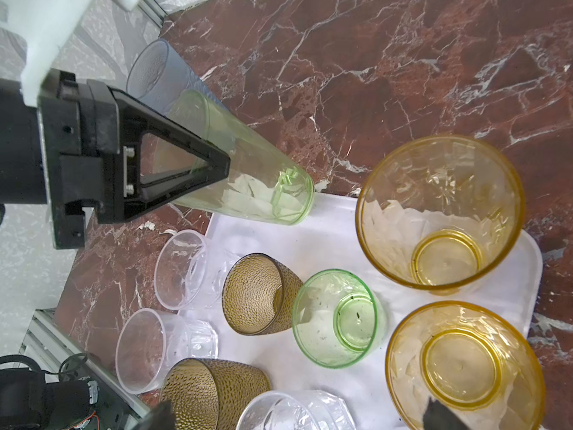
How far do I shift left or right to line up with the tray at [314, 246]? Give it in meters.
right by 0.018
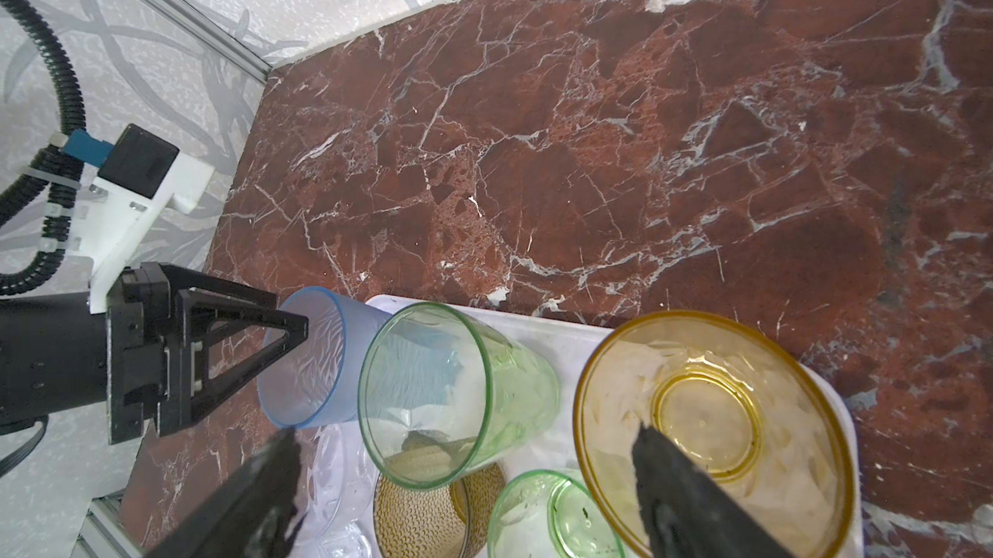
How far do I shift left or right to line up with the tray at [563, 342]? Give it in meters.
right by 0.077
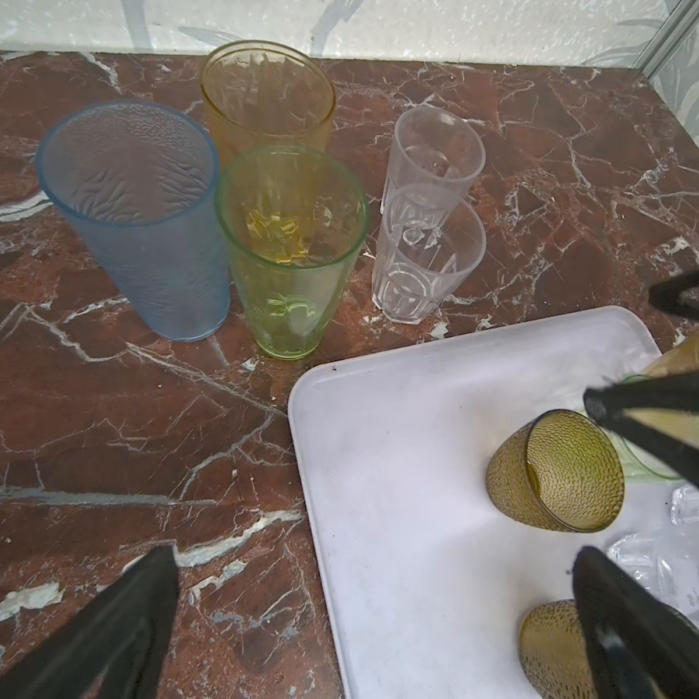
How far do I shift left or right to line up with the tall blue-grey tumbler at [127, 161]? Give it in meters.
left by 0.152
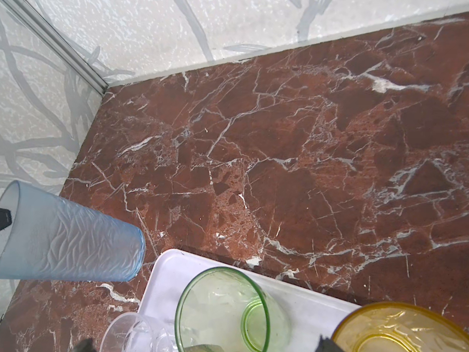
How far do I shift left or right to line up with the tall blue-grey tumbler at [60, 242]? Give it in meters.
left by 0.135
